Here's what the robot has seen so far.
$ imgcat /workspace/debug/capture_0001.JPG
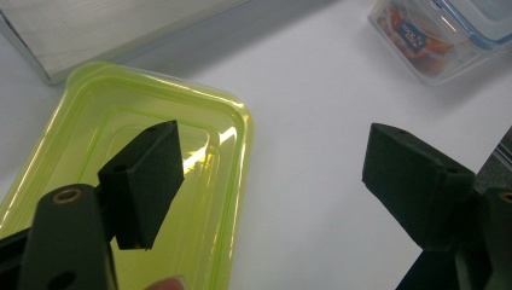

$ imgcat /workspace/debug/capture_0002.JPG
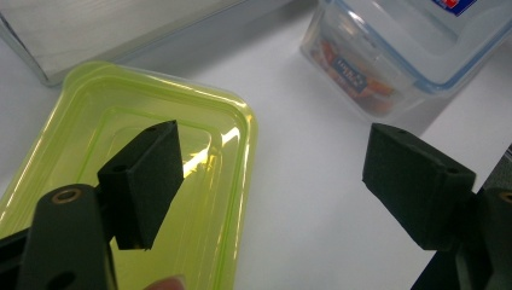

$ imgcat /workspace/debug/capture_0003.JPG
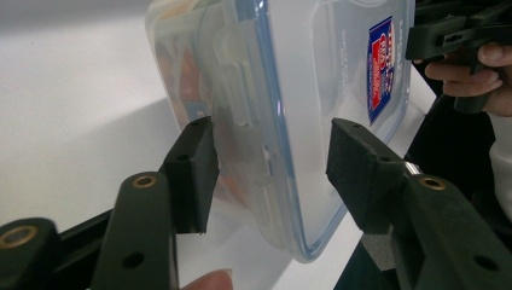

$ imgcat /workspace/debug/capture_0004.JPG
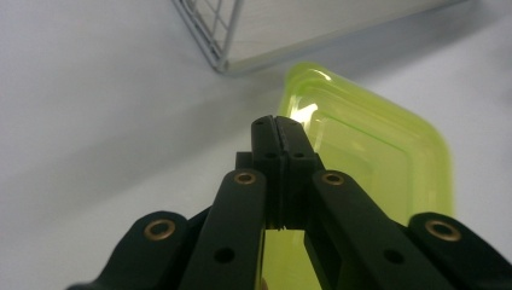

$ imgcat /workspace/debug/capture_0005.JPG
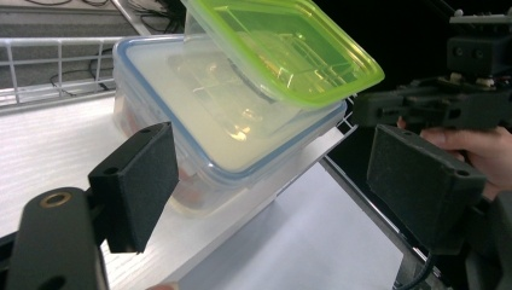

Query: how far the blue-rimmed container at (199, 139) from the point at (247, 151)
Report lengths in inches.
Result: 1.2 in.
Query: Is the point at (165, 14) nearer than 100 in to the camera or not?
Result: Yes.
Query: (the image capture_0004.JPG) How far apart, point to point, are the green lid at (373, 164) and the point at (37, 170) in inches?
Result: 8.0 in.
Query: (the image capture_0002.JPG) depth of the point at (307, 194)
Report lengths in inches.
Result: 7.9 in.
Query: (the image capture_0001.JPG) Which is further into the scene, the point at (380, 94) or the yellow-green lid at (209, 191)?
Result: The point at (380, 94).
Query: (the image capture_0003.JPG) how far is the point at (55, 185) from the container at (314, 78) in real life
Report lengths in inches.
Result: 5.1 in.
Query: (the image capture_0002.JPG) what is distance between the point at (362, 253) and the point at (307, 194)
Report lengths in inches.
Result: 2.3 in.
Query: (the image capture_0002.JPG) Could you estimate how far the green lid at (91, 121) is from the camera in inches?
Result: 5.7 in.
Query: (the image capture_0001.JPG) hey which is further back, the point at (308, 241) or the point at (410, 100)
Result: The point at (410, 100).
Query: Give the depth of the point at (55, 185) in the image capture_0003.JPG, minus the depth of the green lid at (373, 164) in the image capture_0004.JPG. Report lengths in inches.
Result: -2.6 in.
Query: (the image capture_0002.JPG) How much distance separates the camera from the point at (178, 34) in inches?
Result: 9.2 in.
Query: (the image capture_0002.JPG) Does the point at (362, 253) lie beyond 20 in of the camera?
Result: No.
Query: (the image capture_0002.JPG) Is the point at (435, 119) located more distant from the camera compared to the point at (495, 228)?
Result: Yes.
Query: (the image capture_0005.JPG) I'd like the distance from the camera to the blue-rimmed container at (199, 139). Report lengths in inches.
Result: 6.1 in.
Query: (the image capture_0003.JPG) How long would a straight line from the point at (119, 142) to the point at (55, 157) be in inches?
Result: 1.2 in.
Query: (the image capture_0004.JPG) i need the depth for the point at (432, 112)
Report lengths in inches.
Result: 9.7 in.
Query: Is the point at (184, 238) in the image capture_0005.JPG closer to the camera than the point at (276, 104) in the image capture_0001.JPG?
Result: Yes.
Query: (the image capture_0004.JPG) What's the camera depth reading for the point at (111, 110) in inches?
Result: 6.3 in.
